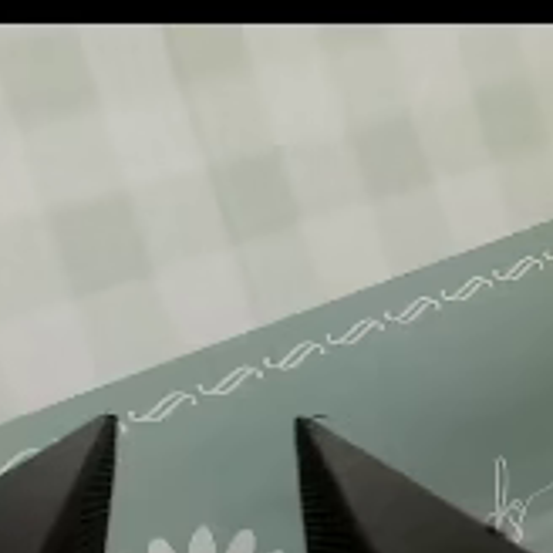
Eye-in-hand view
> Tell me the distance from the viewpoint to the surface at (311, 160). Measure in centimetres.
Roughly 39.9 centimetres.
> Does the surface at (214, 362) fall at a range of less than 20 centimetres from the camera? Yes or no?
No.
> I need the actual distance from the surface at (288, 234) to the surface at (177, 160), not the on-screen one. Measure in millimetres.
Roughly 64 millimetres.
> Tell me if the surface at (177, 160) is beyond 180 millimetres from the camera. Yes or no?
Yes.
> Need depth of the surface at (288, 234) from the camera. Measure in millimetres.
Roughly 390 millimetres.
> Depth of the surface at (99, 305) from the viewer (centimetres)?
Roughly 35.0 centimetres.
